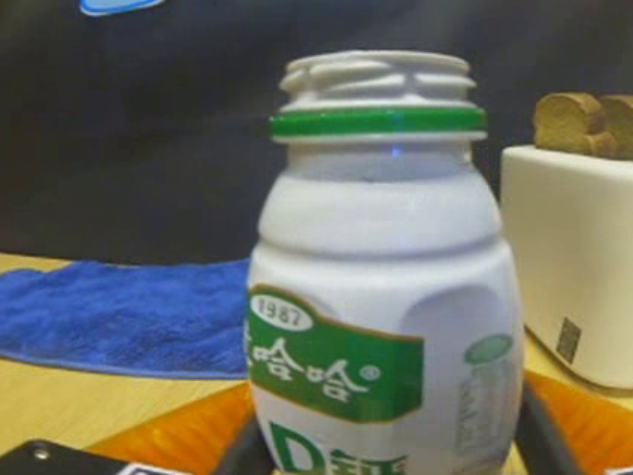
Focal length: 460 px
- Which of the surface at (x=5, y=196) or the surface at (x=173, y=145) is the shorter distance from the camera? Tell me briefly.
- It looks like the surface at (x=173, y=145) is nearer.
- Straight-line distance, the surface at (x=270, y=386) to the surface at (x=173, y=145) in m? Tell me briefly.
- About 0.380 m, straight-line.
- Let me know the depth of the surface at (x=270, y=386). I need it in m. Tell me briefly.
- Close to 0.089 m.
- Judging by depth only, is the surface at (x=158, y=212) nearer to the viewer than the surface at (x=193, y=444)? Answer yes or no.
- No
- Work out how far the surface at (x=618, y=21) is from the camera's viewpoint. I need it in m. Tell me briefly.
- Roughly 0.306 m from the viewpoint.
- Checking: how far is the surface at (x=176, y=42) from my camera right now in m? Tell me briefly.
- Depth: 0.379 m.
